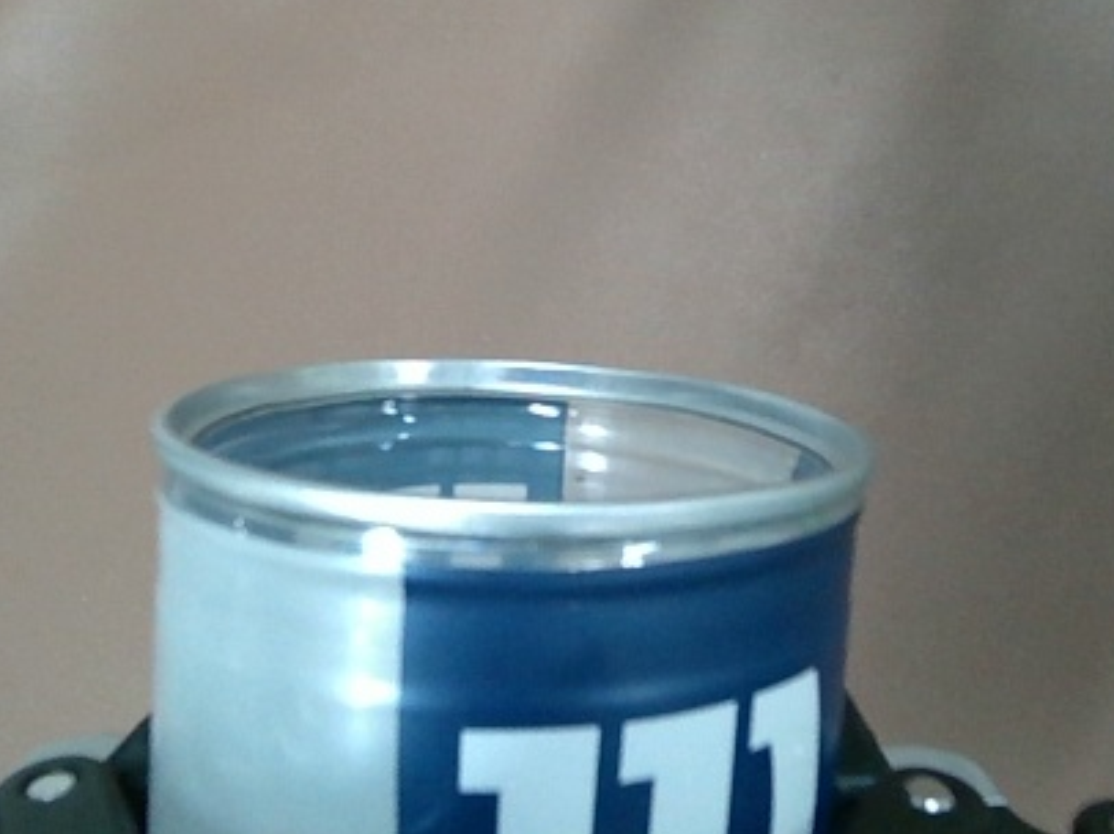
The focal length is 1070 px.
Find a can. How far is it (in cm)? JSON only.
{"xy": [506, 621], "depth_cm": 9.8}
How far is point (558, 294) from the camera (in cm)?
39.1
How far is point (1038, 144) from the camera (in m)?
0.376
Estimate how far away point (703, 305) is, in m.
0.382
